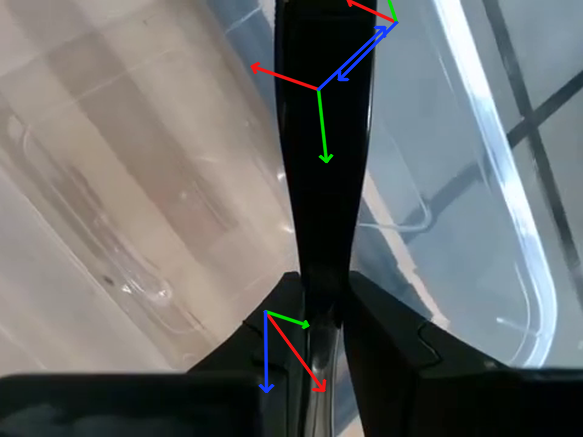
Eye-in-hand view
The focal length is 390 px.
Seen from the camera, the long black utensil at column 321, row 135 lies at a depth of 8.4 cm.
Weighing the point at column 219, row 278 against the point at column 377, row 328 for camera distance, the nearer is the point at column 377, row 328.
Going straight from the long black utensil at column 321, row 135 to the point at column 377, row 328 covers 4.1 cm.
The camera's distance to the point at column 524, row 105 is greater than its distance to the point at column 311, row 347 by 150.2 cm.
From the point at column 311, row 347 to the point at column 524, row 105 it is 184.3 cm.
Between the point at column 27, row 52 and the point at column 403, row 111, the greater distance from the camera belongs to the point at column 403, row 111.
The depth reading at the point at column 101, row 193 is 22.3 cm.
